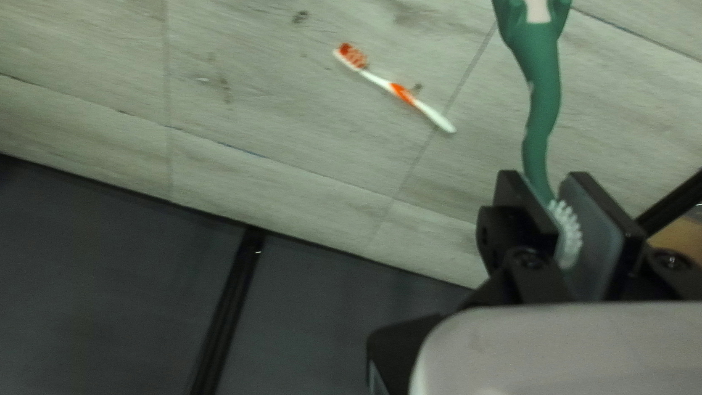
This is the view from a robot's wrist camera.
Point (584, 4) is how far from the camera in cm? 39.3 cm
Which is at less depth: point (163, 210) or point (328, 30)? point (328, 30)
Point (120, 390) — depth in cm? 62.0 cm
